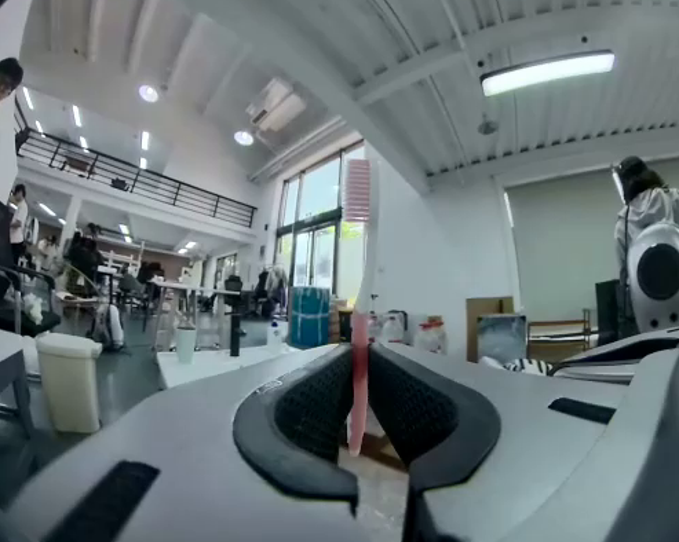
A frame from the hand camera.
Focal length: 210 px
Prompt: At what distance from the camera does the slim pink toothbrush at (360, 373) appear (centimeters)? Roughly is fine. Digits only.
Response: 11

Prompt: At what distance from the camera does the spot at pixel (522, 301) appear (centimeters)? Roughly is fine. Digits only.
Response: 200

Prompt: At what distance from the camera does the spot at pixel (433, 241) appear (centimeters)? Roughly is fine. Digits only.
Response: 278

Prompt: At what distance from the camera does the spot at pixel (262, 252) appear (centimeters)? Roughly is fine. Digits only.
Response: 570

Prompt: At what distance from the camera does the spot at pixel (491, 223) appear (centimeters)? Roughly is fine. Digits only.
Response: 226

Prompt: At what distance from the camera does the spot at pixel (313, 116) appear (centimeters)? Roughly is fine. Digits only.
Response: 431

Prompt: So how far away from us is the spot at pixel (423, 235) in this picture (centimeters)? Roughly is fine. Digits only.
Response: 289

